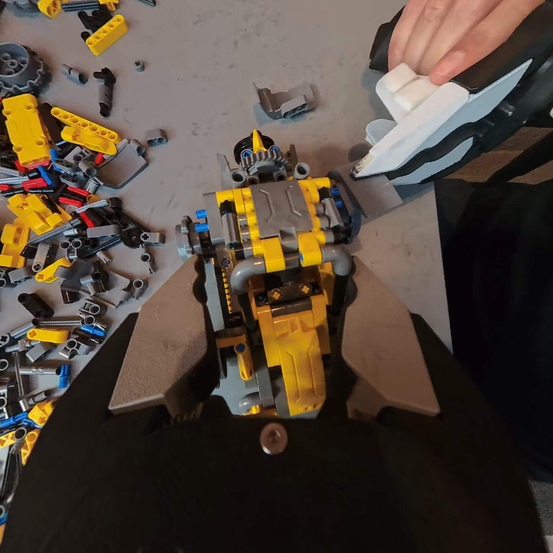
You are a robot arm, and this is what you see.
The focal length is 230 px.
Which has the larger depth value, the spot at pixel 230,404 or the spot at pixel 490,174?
the spot at pixel 490,174
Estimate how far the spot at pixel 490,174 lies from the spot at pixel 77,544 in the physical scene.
roughly 141.4 cm
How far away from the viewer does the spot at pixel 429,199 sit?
roughly 20.4 cm
